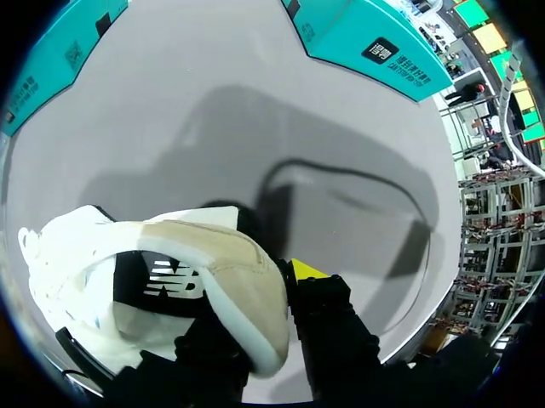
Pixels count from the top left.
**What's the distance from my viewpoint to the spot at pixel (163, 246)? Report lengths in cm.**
Roughly 6.3 cm.

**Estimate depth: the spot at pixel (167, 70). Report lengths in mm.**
About 152 mm.

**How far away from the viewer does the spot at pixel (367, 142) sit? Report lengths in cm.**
It's about 23.0 cm away.

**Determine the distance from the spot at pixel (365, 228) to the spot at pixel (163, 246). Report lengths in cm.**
I get 22.1 cm.

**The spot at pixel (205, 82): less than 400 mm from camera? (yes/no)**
yes

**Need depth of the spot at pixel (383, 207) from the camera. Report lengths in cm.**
Depth: 22.6 cm.

